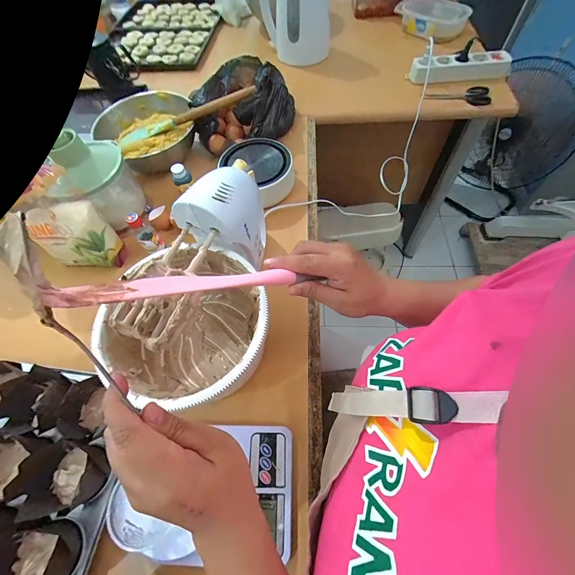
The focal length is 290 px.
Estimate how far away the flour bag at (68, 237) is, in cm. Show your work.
Endpoints: (28, 234), (117, 234)
Real size ≈ 14.9 cm
Size in the image = 117 − 28 = 89 px
Distance = focal length × real size / size in the image = 290 × 14.9 / 89 = 48.6 cm
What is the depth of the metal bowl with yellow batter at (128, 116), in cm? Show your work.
Endpoints: (90, 132), (194, 132)
Real size ≈ 22.9 cm
Size in the image = 194 − 90 = 104 px
Distance = focal length × real size / size in the image = 290 × 22.9 / 104 = 63.9 cm
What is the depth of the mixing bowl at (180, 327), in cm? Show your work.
Endpoints: (92, 326), (268, 326)
Real size ≈ 23.7 cm
Size in the image = 268 − 92 = 176 px
Distance = focal length × real size / size in the image = 290 × 23.7 / 176 = 39.1 cm
